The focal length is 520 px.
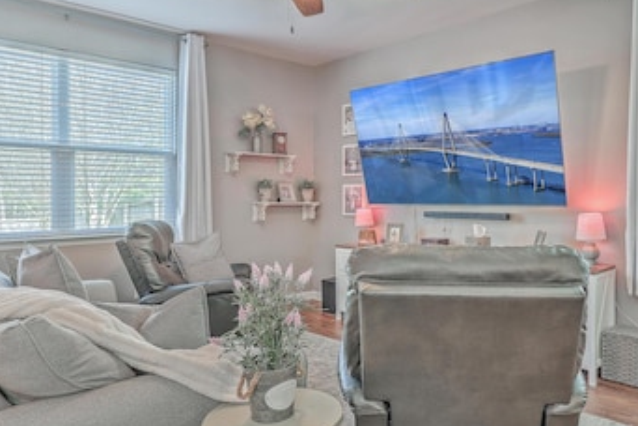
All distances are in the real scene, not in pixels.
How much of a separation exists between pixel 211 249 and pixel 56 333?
2.82m

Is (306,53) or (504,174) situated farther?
(306,53)

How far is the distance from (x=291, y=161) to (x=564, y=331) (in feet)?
14.5

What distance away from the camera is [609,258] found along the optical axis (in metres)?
3.41

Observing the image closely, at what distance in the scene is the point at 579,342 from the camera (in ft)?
5.29

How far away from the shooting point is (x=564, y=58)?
3.66m

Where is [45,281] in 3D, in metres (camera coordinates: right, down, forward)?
(-1.30, 0.33, 2.67)

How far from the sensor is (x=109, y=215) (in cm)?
464

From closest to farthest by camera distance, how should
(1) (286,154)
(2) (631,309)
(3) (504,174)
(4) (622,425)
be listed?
(4) (622,425) → (2) (631,309) → (3) (504,174) → (1) (286,154)

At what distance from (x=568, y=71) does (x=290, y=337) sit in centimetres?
321

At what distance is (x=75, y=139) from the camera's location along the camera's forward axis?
4.48 m

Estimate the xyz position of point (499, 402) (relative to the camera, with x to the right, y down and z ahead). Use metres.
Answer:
(0.62, 0.64, 1.70)

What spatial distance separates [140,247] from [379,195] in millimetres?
2192

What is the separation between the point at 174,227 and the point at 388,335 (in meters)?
3.62

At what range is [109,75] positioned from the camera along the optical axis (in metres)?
4.61

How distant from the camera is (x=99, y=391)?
156cm

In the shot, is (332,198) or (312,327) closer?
(312,327)

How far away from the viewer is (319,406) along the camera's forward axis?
1.56 metres

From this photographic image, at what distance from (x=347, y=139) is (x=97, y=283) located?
2792mm

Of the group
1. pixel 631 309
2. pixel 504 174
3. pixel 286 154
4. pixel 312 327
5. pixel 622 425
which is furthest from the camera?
pixel 286 154

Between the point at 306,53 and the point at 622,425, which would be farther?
the point at 306,53

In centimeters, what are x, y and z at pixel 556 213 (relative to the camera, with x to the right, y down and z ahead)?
(184, 1, 379)

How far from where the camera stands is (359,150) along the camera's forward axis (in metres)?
5.20
